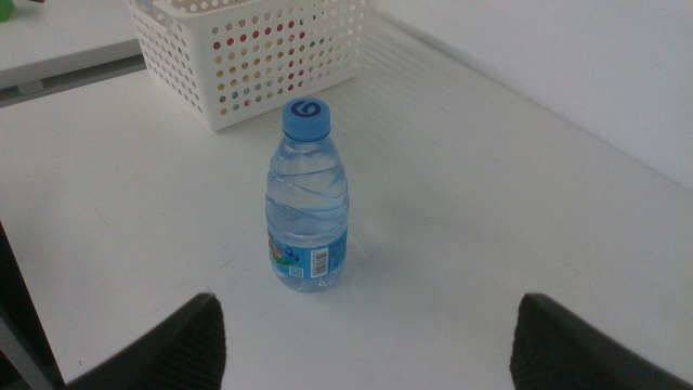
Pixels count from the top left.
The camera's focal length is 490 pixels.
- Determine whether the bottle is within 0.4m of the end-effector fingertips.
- Yes.
